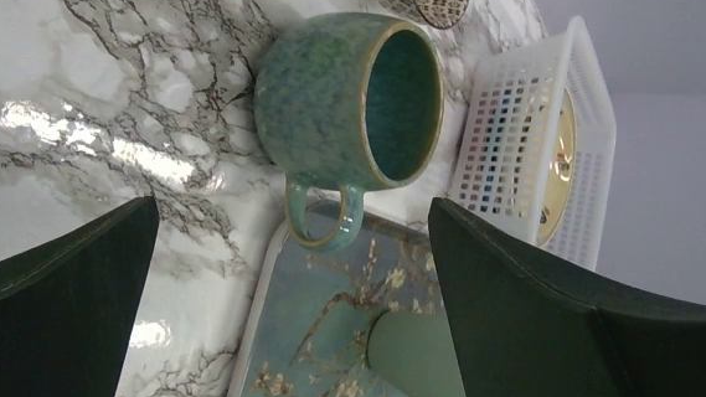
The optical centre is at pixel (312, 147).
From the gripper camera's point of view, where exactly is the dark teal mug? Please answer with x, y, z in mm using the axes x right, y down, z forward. (18, -25, 240)
